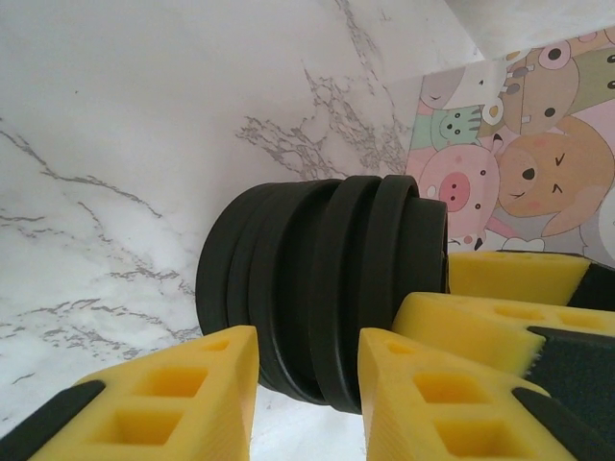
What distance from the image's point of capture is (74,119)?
0.110 m

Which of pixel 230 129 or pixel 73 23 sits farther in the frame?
pixel 230 129

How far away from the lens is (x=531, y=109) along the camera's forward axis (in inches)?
9.07

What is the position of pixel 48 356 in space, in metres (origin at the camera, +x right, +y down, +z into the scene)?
(-0.074, 0.037, 0.107)

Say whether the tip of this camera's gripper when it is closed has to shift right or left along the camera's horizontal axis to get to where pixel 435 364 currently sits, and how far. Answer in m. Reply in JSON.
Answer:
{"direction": "right", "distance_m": 0.024}

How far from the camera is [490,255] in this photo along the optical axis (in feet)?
0.547

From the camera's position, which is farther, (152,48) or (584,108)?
(584,108)

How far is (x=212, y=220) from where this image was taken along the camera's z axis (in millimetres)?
149

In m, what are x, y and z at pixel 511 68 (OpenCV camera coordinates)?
(0.137, -0.107, 0.249)

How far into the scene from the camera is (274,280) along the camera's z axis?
0.117m

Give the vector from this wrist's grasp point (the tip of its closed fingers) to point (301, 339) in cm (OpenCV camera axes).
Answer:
(-0.2, 0.4, 2.1)

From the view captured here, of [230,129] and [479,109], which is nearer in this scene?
[230,129]

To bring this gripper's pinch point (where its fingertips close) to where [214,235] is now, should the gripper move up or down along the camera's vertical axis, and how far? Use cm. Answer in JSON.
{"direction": "up", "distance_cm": 2.7}

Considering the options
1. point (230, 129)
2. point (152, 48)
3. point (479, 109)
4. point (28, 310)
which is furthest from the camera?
point (479, 109)

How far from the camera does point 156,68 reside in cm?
12.9

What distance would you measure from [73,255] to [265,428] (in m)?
0.119

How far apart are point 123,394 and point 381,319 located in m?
0.067

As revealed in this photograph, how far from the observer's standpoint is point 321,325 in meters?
0.108

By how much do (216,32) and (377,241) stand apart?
105mm

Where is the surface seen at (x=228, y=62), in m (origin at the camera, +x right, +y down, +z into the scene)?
(-0.032, -0.067, 0.151)

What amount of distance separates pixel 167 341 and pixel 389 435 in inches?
3.79

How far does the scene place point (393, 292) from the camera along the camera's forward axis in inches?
4.21

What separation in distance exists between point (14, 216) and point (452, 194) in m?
0.229

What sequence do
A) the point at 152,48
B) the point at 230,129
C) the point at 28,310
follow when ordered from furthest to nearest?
the point at 230,129
the point at 152,48
the point at 28,310

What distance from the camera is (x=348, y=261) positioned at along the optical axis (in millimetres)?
112

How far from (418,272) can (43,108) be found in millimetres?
116

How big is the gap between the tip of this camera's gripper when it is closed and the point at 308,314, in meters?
0.015
